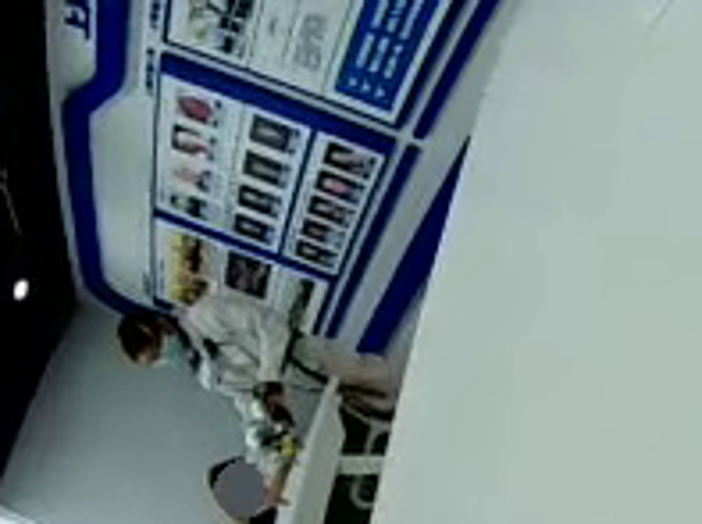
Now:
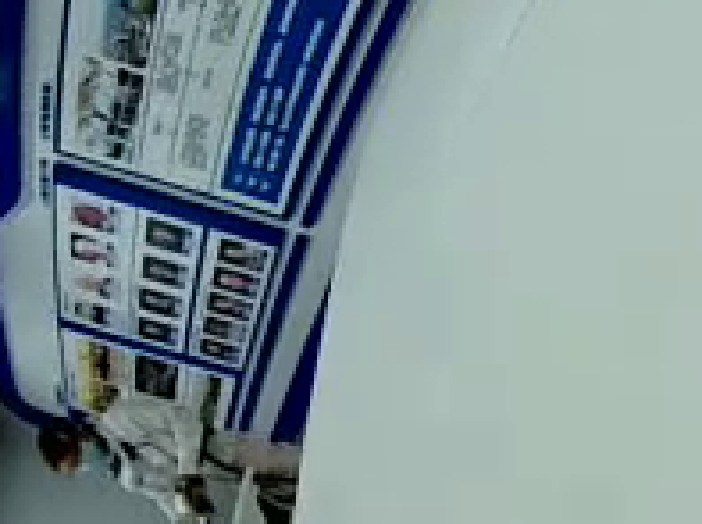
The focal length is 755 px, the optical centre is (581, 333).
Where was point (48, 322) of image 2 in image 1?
[141, 212]
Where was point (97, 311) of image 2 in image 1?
[194, 204]
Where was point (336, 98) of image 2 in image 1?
[462, 10]
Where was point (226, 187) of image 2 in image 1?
[338, 90]
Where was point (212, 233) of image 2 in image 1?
[319, 135]
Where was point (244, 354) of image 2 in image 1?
[339, 260]
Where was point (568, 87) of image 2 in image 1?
out of view
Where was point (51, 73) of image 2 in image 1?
out of view
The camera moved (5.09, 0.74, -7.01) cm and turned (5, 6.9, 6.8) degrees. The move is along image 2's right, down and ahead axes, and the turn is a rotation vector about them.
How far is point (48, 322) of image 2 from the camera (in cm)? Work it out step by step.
Match in image 1: (141, 212)
Lens distortion: too large to triangulate
Depth ≈ 311.8 cm
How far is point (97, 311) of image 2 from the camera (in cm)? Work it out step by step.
Match in image 1: (194, 204)
Lens distortion: too large to triangulate
Depth ≈ 312.5 cm
